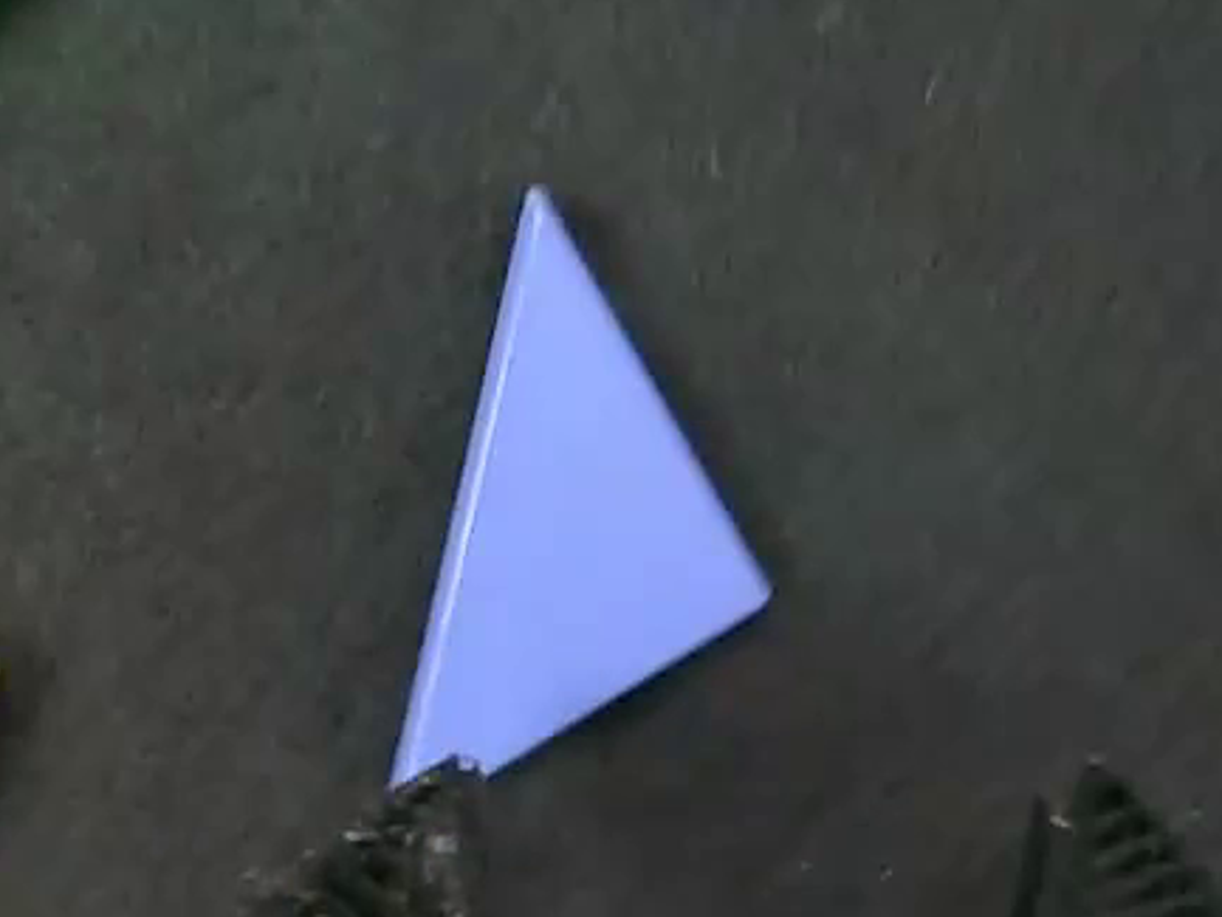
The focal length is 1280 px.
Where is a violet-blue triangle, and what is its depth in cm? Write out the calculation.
Position in the image: (574, 520)
Opposite edges: (459, 484), (751, 551)
Size in pixels = sqrt((751 - 459)^2 + (551 - 484)^2) = 300 px
Actual size: about 3.3 cm
Distance from the camera = focal length * actual size / size in pixels = 1280 * 3.3 / 300 = 14.1 cm
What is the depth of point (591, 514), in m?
0.14
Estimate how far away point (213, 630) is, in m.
0.14
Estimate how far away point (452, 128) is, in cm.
13.3
